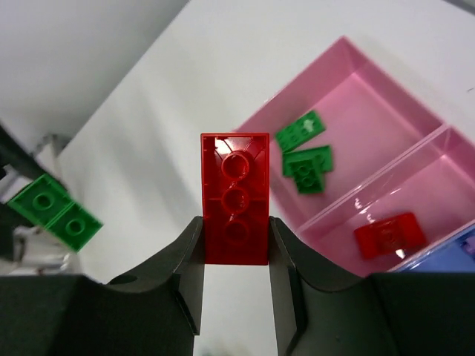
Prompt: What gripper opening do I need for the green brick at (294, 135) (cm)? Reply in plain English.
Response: Just about 3.0 cm.

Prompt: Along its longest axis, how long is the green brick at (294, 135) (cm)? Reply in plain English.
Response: Probably 6.1 cm.

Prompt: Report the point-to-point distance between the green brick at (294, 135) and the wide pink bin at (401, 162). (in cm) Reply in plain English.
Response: roughly 14.8 cm

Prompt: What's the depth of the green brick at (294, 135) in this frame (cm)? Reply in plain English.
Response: Around 38.2 cm.

